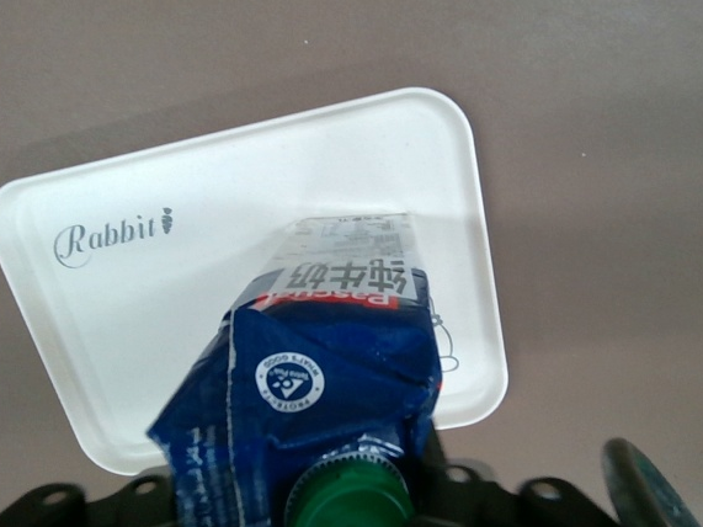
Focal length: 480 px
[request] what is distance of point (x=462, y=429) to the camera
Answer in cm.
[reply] approx. 33.6 centimeters
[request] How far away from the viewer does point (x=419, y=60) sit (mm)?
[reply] approx. 268 millimeters
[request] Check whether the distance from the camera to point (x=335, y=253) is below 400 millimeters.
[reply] yes
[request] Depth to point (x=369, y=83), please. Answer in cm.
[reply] approx. 27.3 centimeters
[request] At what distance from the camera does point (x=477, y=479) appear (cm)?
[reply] approx. 11.4 centimeters
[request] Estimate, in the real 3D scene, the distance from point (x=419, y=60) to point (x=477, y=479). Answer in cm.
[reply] approx. 22.8 centimeters
